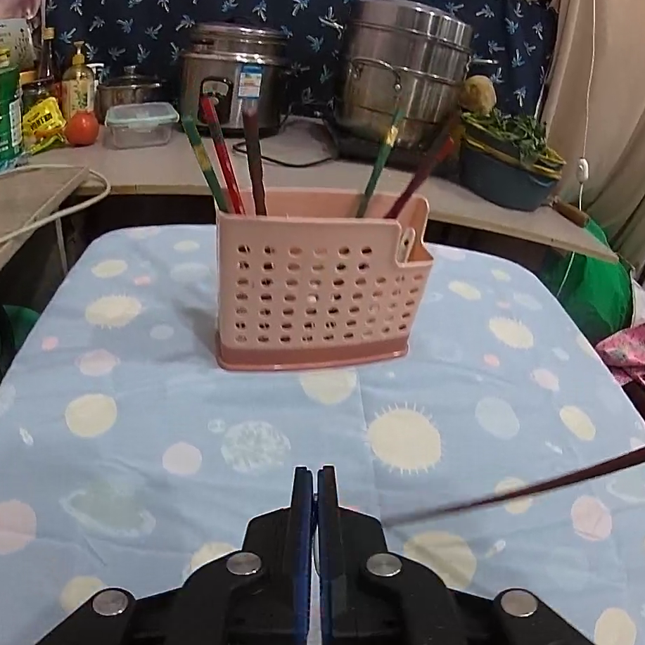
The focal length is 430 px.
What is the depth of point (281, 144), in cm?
83.9
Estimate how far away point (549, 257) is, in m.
0.93
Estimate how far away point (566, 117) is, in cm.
92.4
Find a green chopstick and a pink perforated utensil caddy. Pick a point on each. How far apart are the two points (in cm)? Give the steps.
Green chopstick: at (198, 145), depth ≈ 23.6 cm
Pink perforated utensil caddy: at (315, 285), depth ≈ 33.7 cm
Gap in the image plane ≈ 10.2 cm
Depth gap = 33.7 − 23.6 = 10.1 cm
Distance = √(gap in the image plane² + depth gap²) = √(10.2² + 10.1²) = 14.4 cm
